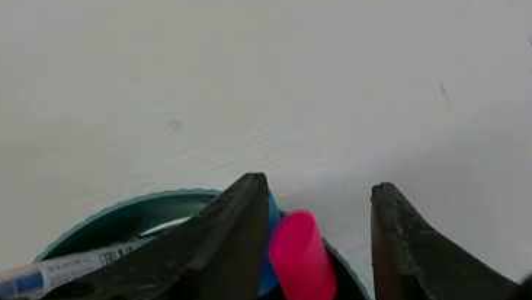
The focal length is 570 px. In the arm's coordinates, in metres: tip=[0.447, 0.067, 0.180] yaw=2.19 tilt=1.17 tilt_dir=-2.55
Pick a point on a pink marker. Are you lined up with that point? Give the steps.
Pink marker: at (298, 255)
Spot straight below the gripper: (313, 217)
Gap right in the image: about -0.005 m
Gap up in the image: about -0.014 m
Image right, in the arm's axes = (cos(yaw), sin(yaw)) = (cos(2.19), sin(2.19)) = (-0.580, 0.814)
Image up, in the arm's axes = (-sin(yaw), cos(yaw)) = (-0.814, -0.580)
Move = gap right * image right + gap up * image up = -0.005 * (-0.580, 0.814) + (-0.014) * (-0.814, -0.580) = (0.014, 0.004) m
Target = tip + move = (0.447, 0.067) + (0.014, 0.004) = (0.461, 0.071) m
Distance to move = sqrt(0.014^2 + 0.004^2) = 0.015 m
Lined up (within 0.02 m)? 0.015 < 0.02, so yes
